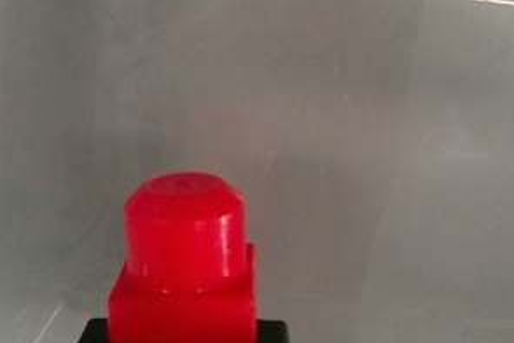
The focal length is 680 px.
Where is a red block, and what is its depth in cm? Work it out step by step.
Pixel: (182, 315)
Edge pixels: (109, 315), (256, 315)
Apparent size = 256 - 109 = 147 px
Actual size: about 3.1 cm
Depth = focal length * actual size / apparent size = 680 * 3.1 / 147 = 14.3 cm
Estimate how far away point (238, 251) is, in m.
0.15
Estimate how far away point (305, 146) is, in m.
0.19
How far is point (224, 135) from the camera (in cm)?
18.8
